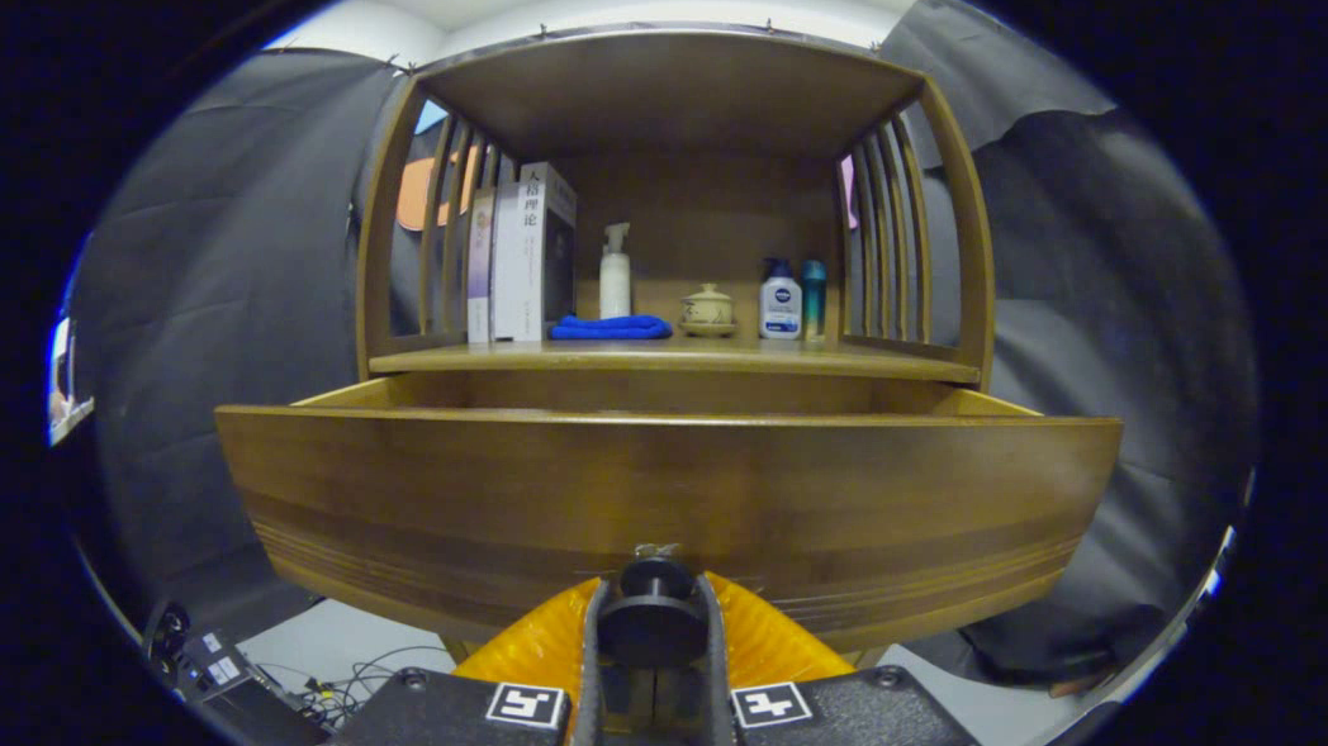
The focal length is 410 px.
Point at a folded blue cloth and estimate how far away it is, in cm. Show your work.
Pixel: (611, 327)
Endpoints: (553, 328), (672, 328)
Apparent size = 672 − 553 = 119 px
True size ≈ 14.4 cm
Depth = focal length × true size ÷ apparent size = 410 × 14.4 ÷ 119 = 49.6 cm
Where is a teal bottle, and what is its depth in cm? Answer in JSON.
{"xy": [812, 298], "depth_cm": 56.5}
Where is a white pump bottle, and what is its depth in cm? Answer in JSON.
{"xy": [615, 275], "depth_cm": 54.9}
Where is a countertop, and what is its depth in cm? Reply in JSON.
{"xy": [915, 364], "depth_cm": 27.1}
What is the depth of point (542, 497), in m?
0.133
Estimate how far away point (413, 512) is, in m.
0.137
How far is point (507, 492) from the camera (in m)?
0.133
